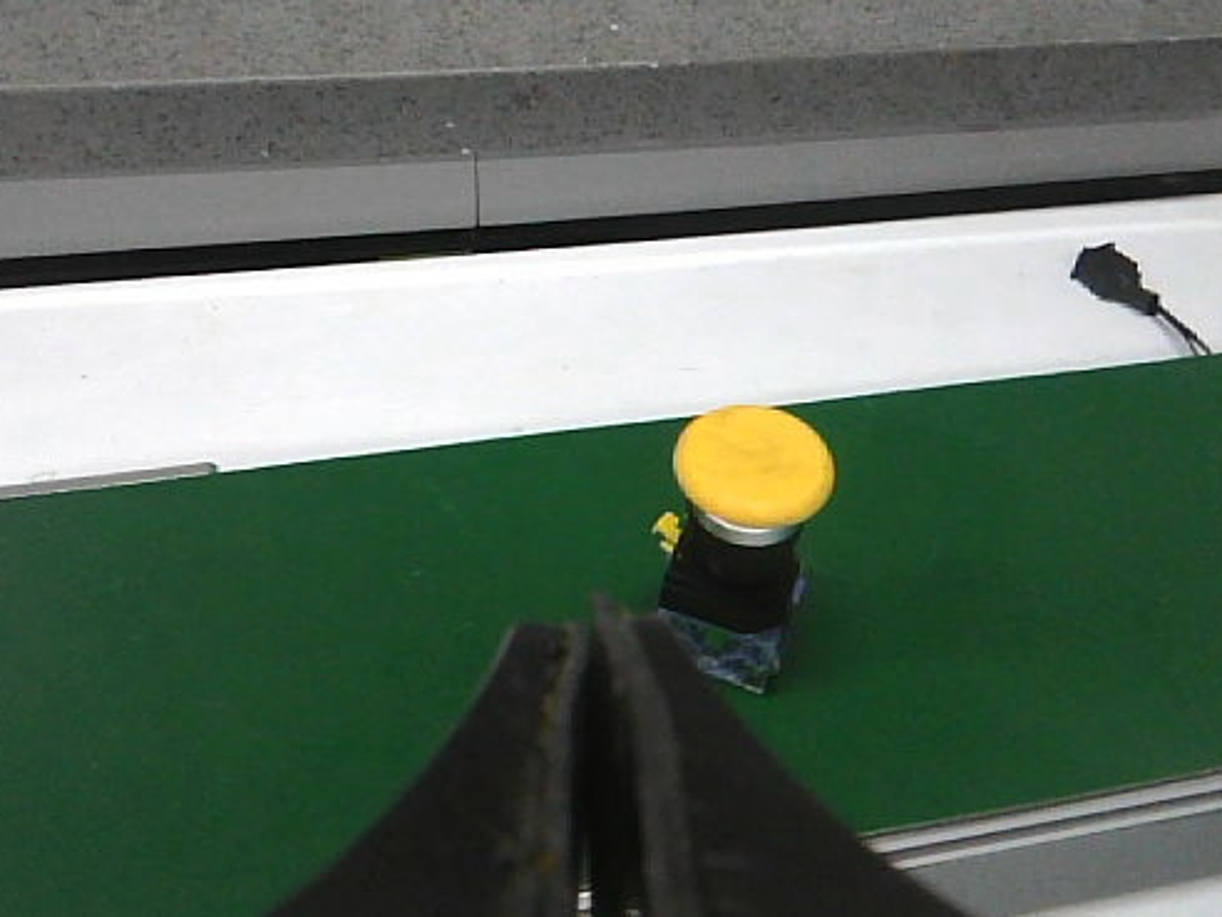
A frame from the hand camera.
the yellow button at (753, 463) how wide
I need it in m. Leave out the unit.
0.037
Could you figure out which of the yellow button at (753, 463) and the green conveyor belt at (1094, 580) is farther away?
green conveyor belt
